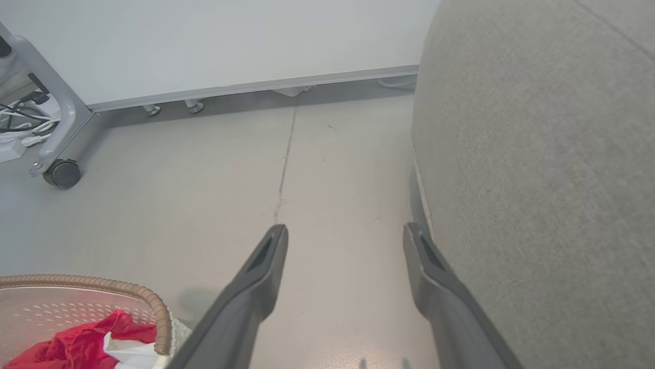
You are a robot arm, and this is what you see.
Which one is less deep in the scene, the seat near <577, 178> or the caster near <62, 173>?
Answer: The seat.
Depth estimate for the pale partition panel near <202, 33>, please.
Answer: 50.7 centimetres.
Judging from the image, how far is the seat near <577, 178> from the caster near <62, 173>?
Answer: 76.7 centimetres.
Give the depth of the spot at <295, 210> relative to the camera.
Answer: 45.2 centimetres.
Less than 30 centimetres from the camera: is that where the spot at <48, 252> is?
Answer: Nope.
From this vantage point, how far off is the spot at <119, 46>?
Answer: 52.4 centimetres.
